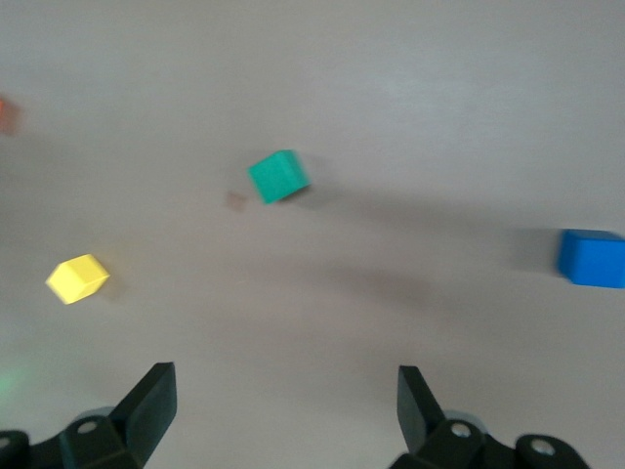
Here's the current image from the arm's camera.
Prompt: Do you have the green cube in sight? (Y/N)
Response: Y.

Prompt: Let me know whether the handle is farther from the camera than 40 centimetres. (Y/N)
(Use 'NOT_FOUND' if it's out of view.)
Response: NOT_FOUND

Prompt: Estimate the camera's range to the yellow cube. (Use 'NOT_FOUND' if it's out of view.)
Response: 56.7 centimetres.

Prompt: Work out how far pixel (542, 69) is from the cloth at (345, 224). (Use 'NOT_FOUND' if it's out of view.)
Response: NOT_FOUND

